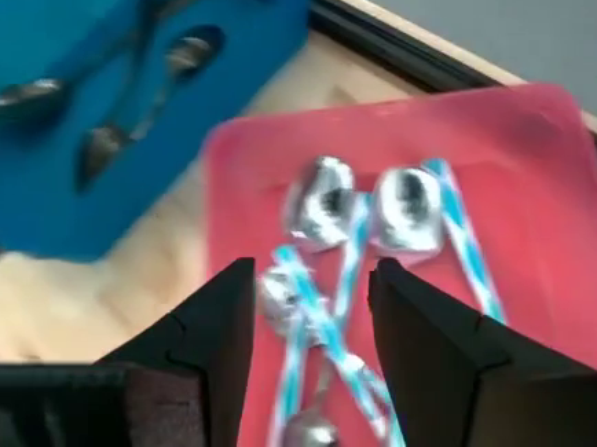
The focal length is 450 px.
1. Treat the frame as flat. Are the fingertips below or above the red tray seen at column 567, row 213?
In the frame, the fingertips are below the red tray seen at column 567, row 213.
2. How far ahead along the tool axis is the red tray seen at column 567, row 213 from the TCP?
Estimated 139 mm.
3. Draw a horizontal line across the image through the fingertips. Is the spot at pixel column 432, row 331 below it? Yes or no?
Yes.
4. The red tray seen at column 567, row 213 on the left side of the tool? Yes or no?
No.
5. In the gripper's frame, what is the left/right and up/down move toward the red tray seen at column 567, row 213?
Go 159 mm right and 39 mm down.
